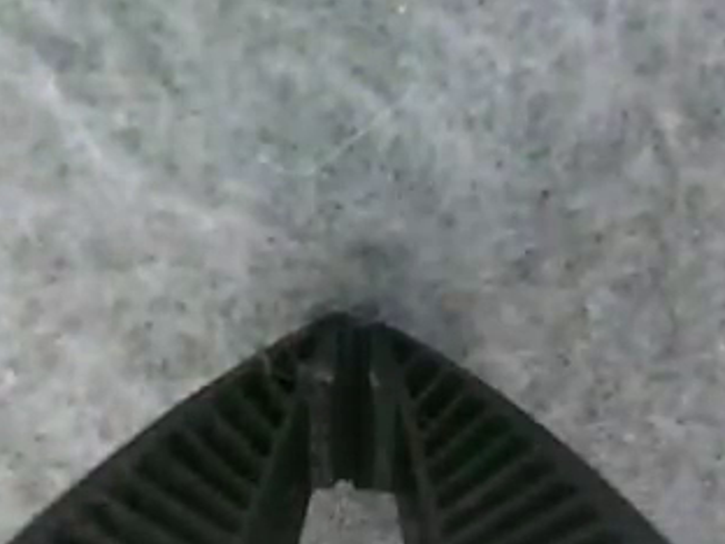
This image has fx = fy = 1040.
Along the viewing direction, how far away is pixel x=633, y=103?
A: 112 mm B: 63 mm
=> A
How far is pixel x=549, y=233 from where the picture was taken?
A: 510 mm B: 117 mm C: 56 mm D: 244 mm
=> B
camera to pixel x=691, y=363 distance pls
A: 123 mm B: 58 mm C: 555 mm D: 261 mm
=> A
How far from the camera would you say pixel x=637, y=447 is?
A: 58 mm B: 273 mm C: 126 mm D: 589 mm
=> C
